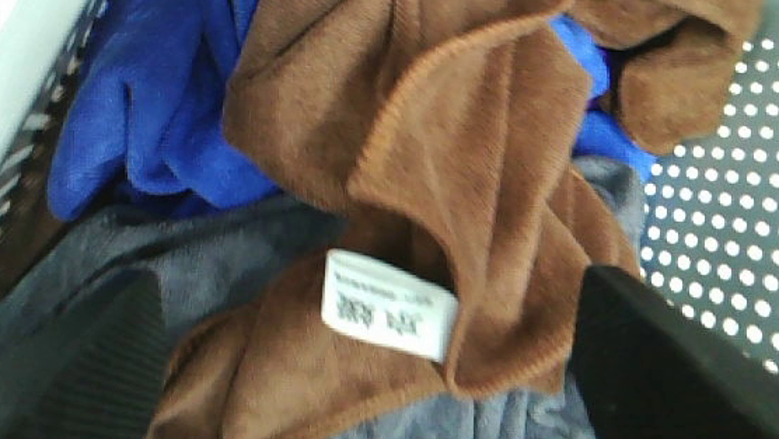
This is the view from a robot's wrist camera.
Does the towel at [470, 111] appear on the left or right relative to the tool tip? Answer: right
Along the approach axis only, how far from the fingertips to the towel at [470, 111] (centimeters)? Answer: 8.8
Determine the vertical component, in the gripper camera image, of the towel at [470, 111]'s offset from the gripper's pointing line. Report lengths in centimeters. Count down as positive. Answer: -0.8
